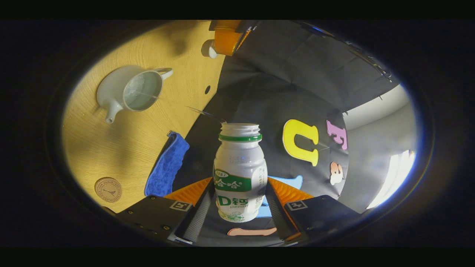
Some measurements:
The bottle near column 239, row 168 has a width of 5.7 cm.
